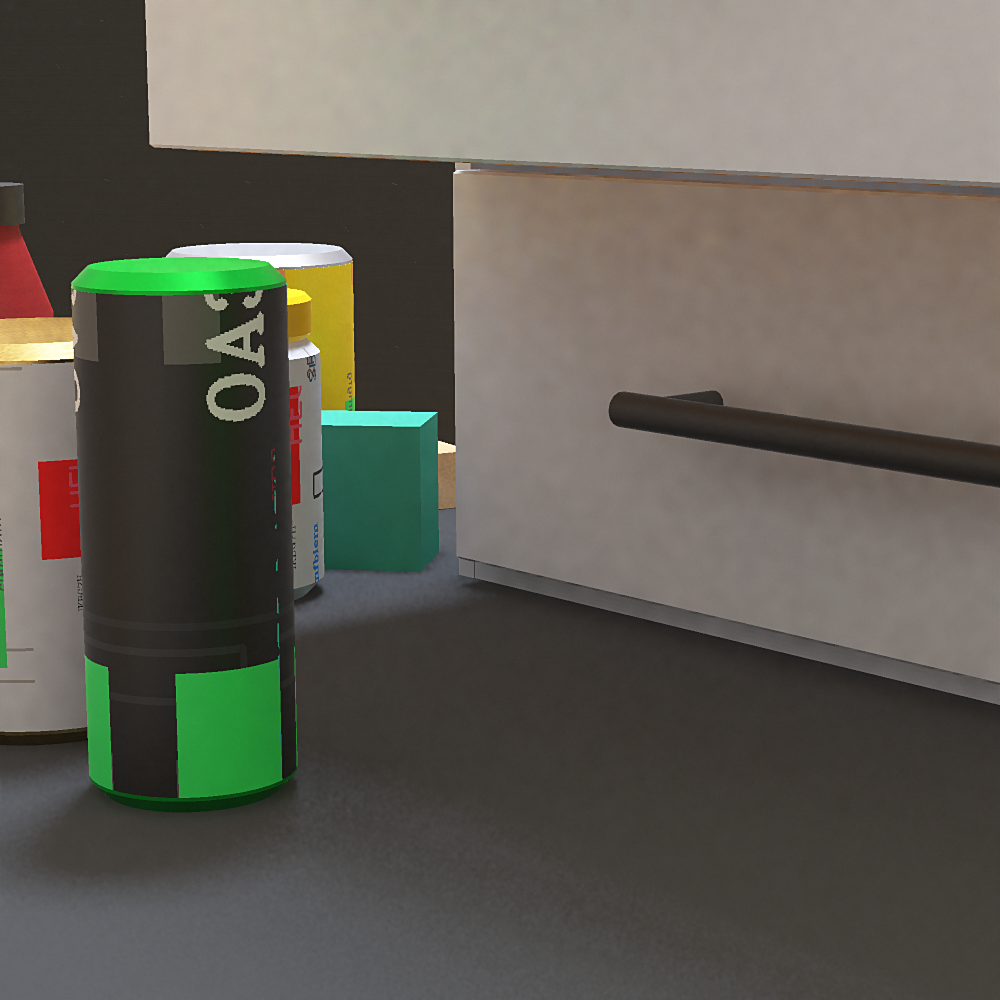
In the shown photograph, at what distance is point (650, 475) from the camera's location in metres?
0.79

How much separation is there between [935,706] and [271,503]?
0.704ft

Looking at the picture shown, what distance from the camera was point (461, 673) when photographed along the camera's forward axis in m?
0.75

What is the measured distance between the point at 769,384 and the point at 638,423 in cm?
4.2

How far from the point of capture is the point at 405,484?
892mm

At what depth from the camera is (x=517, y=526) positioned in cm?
84.6

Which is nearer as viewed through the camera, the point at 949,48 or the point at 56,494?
the point at 949,48

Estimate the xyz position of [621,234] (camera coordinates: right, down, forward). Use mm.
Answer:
(39, -85, 789)

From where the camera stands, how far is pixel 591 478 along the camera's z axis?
814 mm

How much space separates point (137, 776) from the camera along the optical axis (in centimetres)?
61.2

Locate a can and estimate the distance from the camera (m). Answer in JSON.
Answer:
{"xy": [186, 530], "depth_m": 0.598}

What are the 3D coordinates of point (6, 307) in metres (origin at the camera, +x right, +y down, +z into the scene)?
(-0.163, -0.064, 0.820)

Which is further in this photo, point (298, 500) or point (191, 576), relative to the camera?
point (298, 500)

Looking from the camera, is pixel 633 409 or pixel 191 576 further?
pixel 633 409

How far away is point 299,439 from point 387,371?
12.605ft

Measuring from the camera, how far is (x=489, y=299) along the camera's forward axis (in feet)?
2.76

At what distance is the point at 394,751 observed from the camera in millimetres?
667

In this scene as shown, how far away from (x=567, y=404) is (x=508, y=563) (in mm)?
66
